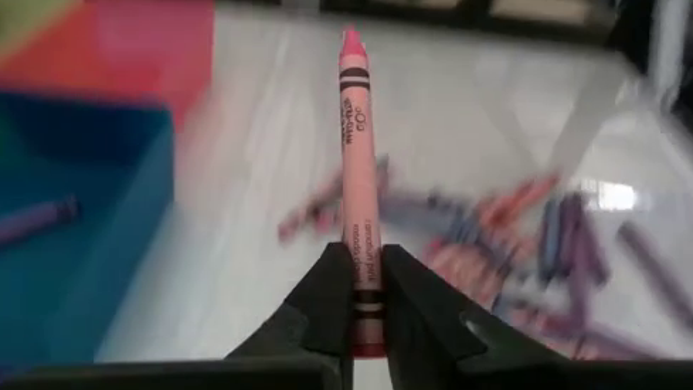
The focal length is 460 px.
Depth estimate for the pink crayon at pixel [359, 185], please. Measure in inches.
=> Looks like 4.2 in.
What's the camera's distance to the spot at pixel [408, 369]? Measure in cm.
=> Roughly 7.7 cm.
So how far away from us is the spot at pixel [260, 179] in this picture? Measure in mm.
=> 376 mm, roughly.
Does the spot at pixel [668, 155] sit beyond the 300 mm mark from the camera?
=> Yes.
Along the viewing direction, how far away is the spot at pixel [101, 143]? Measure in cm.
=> Depth: 33.9 cm.
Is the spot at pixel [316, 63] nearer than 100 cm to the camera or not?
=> Yes.
